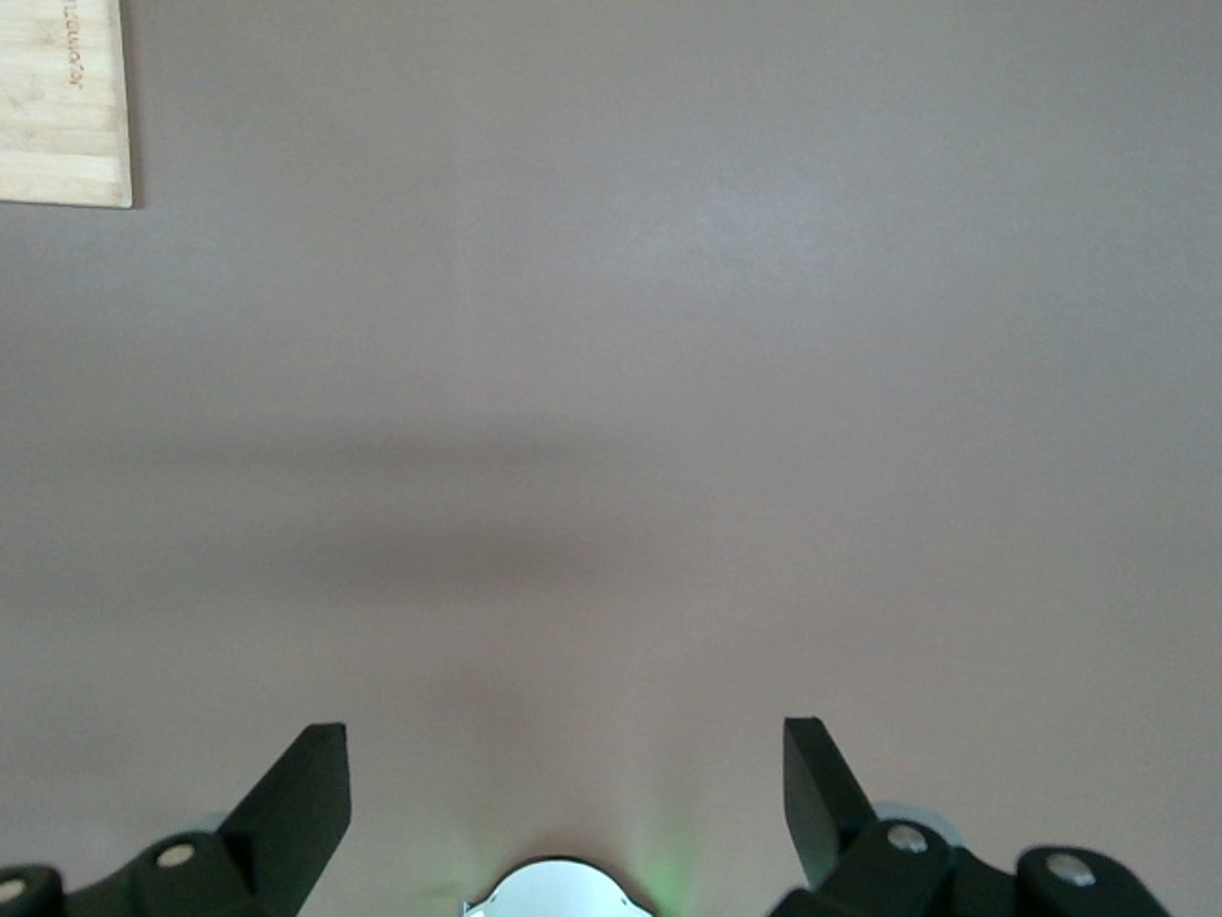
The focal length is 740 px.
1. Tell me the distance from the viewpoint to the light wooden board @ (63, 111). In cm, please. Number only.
56.8
